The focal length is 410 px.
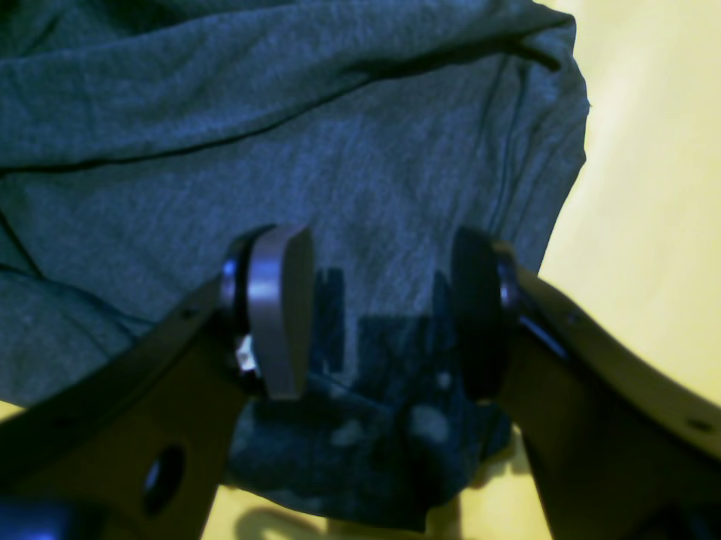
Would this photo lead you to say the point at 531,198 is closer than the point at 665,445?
No

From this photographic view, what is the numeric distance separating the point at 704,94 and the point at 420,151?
0.121m

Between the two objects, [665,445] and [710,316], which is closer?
[665,445]

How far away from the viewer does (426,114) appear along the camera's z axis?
13.6cm

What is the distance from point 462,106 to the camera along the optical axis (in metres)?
0.136

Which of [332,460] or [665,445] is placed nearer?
[665,445]

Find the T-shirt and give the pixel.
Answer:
(194, 151)

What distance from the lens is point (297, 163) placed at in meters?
0.138

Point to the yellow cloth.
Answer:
(706, 187)

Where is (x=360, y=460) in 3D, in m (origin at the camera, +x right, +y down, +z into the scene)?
(0.000, 0.064, 0.139)

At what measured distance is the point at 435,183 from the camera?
5.37 inches

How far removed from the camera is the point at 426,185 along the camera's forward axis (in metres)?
0.137

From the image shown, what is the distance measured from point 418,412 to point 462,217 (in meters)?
0.068

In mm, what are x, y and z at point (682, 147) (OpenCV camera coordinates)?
(127, -48, 156)

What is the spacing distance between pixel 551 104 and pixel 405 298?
81 mm

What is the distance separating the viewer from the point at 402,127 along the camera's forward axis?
13.7cm

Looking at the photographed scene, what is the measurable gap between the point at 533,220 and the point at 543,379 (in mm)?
80

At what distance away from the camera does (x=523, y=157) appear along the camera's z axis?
13.7cm

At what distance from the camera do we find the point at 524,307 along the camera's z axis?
0.269 feet
